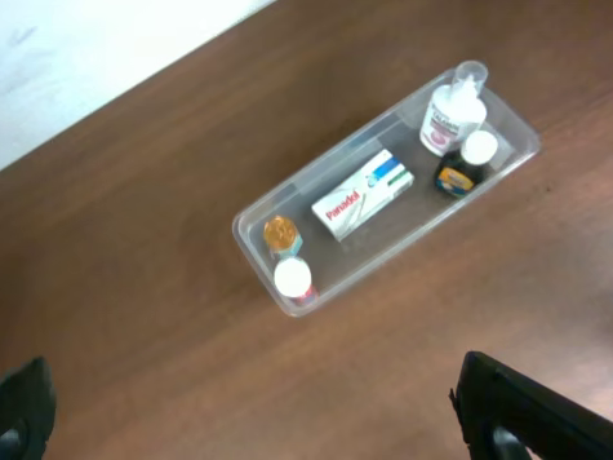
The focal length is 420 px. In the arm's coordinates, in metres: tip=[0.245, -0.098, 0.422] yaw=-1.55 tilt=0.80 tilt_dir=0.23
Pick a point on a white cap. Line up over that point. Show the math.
White cap: at (480, 147)
Going straight down, the gripper lands at: (335, 369)
Gap right in the image ≈ 0.160 m
Gap up in the image ≈ 0.213 m
Image right, in the arm's axes = (cos(yaw), sin(yaw)) = (cos(-1.55), sin(-1.55)) = (0.021, -1.000)
Image up, in the arm's axes = (-sin(yaw), cos(yaw)) = (1.000, 0.021)
Move = gap right × image right + gap up × image up = 0.160 × (0.021, -1.000) + 0.213 × (1.000, 0.021) = (0.216, -0.156) m
New position = tip + move = (0.245, -0.098) + (0.216, -0.156) = (0.461, -0.254) m
Length of the move = √(0.216² + (-0.156)²) = 0.266 m
Lined up to begin with (within 0.02 m)? 0.266 ≥ 0.02, so no
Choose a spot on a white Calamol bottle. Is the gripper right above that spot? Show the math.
White Calamol bottle: at (457, 111)
Going straight down, the gripper lands at: (335, 369)
Gap right in the image ≈ 0.150 m
Gap up in the image ≈ 0.266 m
Image right, in the arm's axes = (cos(yaw), sin(yaw)) = (cos(-1.55), sin(-1.55)) = (0.021, -1.000)
Image up, in the arm's axes = (-sin(yaw), cos(yaw)) = (1.000, 0.021)
Move = gap right × image right + gap up × image up = 0.150 × (0.021, -1.000) + 0.266 × (1.000, 0.021) = (0.269, -0.144) m
New position = tip + move = (0.245, -0.098) + (0.269, -0.144) = (0.514, -0.242) m
Length of the move = √(0.269² + (-0.144)²) = 0.305 m
Lined up (within 0.02 m)? 0.305 ≥ 0.02, so no
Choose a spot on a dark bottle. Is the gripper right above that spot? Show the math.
Dark bottle: at (460, 175)
Going straight down, the gripper lands at: (335, 369)
Gap right in the image ≈ 0.151 m
Gap up in the image ≈ 0.207 m
Image right, in the arm's axes = (cos(yaw), sin(yaw)) = (cos(-1.55), sin(-1.55)) = (0.021, -1.000)
Image up, in the arm's axes = (-sin(yaw), cos(yaw)) = (1.000, 0.021)
Move = gap right × image right + gap up × image up = 0.151 × (0.021, -1.000) + 0.207 × (1.000, 0.021) = (0.210, -0.147) m
New position = tip + move = (0.245, -0.098) + (0.210, -0.147) = (0.455, -0.245) m
Length of the move = √(0.210² + (-0.147)²) = 0.256 m
Lined up (within 0.02 m)? 0.256 ≥ 0.02, so no
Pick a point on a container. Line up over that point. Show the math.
Container: at (345, 260)
Going straight down, the gripper lands at: (335, 369)
Gap right in the image ≈ 0.019 m
Gap up in the image ≈ 0.132 m
Image right, in the arm's axes = (cos(yaw), sin(yaw)) = (cos(-1.55), sin(-1.55)) = (0.021, -1.000)
Image up, in the arm's axes = (-sin(yaw), cos(yaw)) = (1.000, 0.021)
Move = gap right × image right + gap up × image up = 0.019 × (0.021, -1.000) + 0.132 × (1.000, 0.021) = (0.132, -0.016) m
New position = tip + move = (0.245, -0.098) + (0.132, -0.016) = (0.377, -0.114) m
Length of the move = √(0.132² + (-0.016)²) = 0.133 m
Lined up to begin with (within 0.02 m)? 0.133 ≥ 0.02, so no
